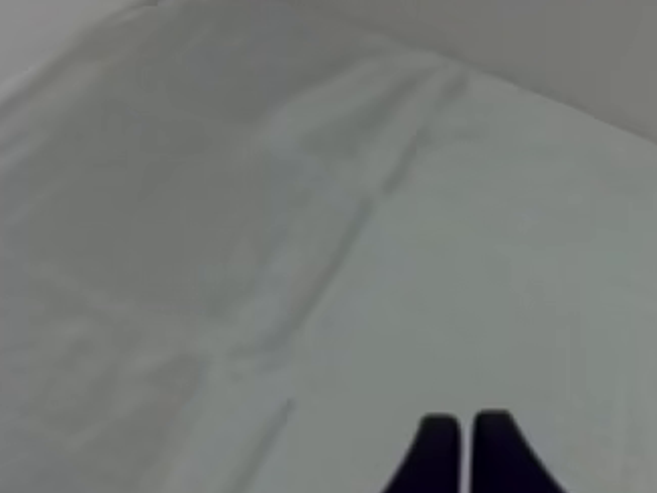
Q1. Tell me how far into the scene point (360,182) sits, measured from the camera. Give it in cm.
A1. Approx. 48.1cm

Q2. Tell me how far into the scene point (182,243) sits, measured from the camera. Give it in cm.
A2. Approx. 42.1cm

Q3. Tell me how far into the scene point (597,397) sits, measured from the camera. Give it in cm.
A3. Approx. 37.0cm

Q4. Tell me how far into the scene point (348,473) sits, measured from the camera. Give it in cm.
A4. Approx. 31.9cm

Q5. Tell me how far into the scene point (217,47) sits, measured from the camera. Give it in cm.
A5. Approx. 58.9cm

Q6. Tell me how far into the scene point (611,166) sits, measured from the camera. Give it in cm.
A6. Approx. 54.9cm

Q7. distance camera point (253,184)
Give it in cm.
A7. Approx. 46.7cm

